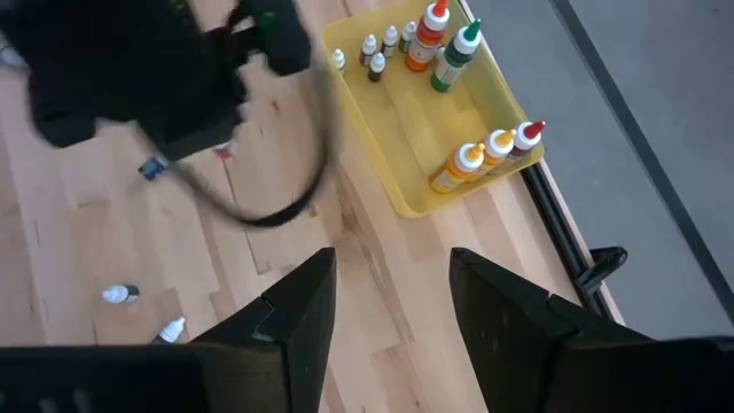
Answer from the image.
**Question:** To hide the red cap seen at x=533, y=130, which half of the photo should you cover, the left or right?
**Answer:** right

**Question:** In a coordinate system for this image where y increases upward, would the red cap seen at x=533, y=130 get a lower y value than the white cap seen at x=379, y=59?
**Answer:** yes

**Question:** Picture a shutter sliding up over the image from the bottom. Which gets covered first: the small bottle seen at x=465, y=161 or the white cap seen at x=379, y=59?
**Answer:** the small bottle

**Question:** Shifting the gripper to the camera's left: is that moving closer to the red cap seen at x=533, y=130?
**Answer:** no

